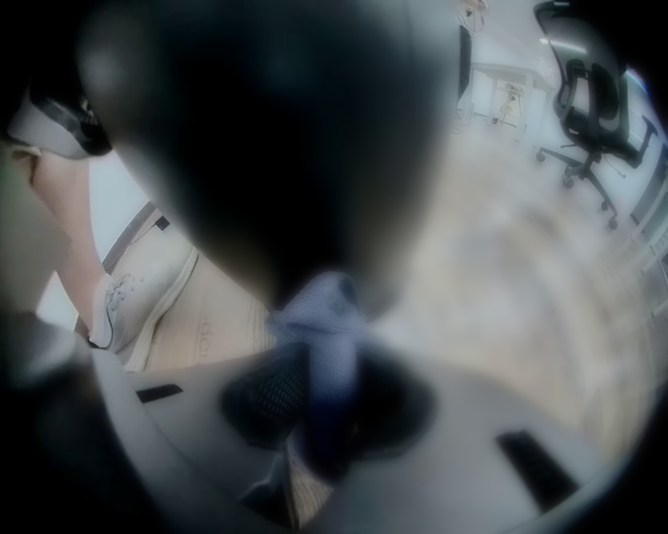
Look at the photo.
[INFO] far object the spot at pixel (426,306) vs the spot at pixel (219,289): spot at pixel (219,289)
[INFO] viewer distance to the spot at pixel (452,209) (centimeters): 24.4
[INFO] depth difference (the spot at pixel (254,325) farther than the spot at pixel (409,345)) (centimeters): 4.3
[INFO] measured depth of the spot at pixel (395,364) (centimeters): 6.8
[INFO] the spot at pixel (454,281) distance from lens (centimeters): 16.8
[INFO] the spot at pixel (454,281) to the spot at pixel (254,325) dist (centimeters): 26.1
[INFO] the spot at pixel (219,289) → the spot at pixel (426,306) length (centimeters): 29.9
